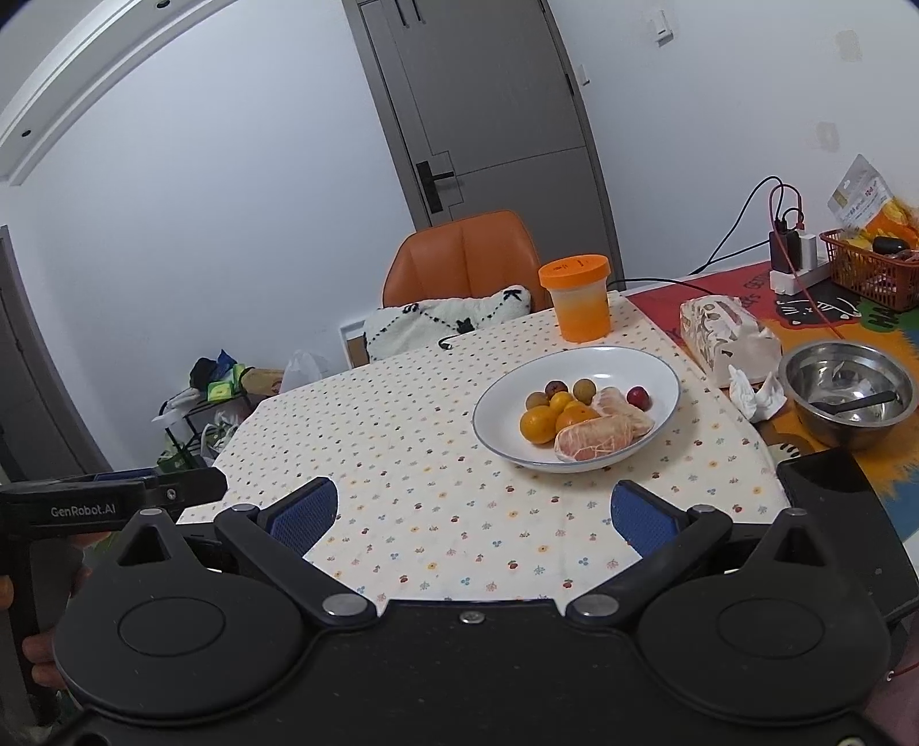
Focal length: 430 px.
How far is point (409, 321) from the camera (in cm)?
107.9
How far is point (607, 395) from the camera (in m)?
0.413
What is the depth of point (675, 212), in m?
1.227
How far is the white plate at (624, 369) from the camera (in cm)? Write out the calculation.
Physical size ~ 19.7 cm
Edges: (476, 435), (680, 385)
Apparent size = sqrt((680 - 476)**2 + (435 - 385)**2) = 210 px
Distance = focal length * physical size / apparent size = 430 * 19.7 / 210 = 40.3 cm
